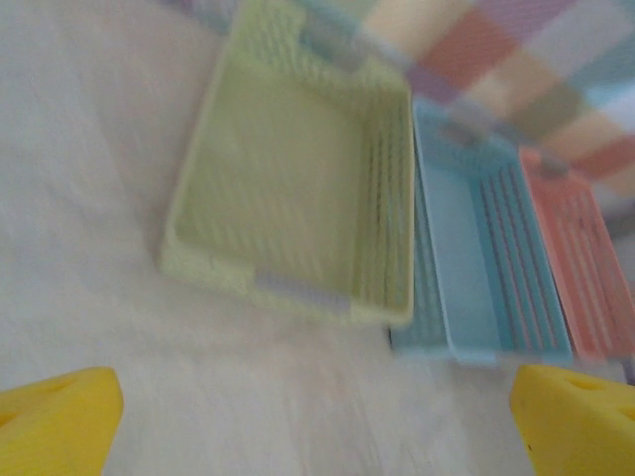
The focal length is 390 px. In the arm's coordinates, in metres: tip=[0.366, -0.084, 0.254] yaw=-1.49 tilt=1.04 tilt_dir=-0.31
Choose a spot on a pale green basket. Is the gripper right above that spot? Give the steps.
Pale green basket: pixel (290, 218)
Where the gripper would land: (132, 421)
Error right in the image ≈ 0.113 m
Error up in the image ≈ 0.188 m
Image right, in the arm's axes = (cos(yaw), sin(yaw)) = (cos(-1.49), sin(-1.49)) = (0.081, -0.997)
Image up, in the arm's axes = (-sin(yaw), cos(yaw)) = (0.997, 0.081)
Move = error right × image right + error up × image up = 0.113 × (0.081, -0.997) + 0.188 × (0.997, 0.081) = (0.197, -0.097) m
Target = tip + move = (0.366, -0.084) + (0.197, -0.097) = (0.563, -0.181) m
Length of the move = √(0.197² + (-0.097)²) = 0.220 m
Lined up (within 0.02 m)? 0.220 ≥ 0.02, so no
